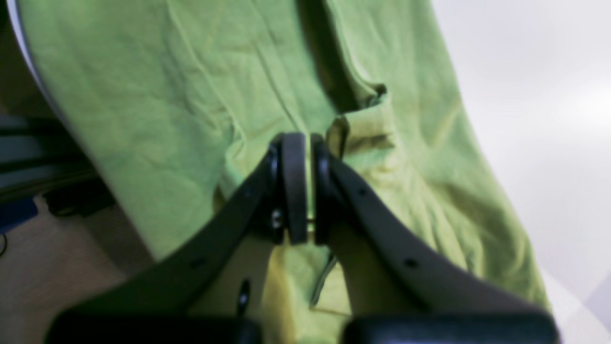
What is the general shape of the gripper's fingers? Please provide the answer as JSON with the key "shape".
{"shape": "long and narrow, tapering towards the tips"}

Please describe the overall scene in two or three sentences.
A rumpled green cloth item with several folds lies spread across a pale surface. A dark gripper reaches in from the bottom of the view, with its tips over the fabric. The area at the lower left, beyond the edge of the surface, is dark and blurred.

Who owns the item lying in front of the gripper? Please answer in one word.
Unknown

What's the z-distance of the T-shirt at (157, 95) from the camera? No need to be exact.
6 inches

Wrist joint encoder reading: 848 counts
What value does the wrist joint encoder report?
The wrist joint encoder reports 848 counts.

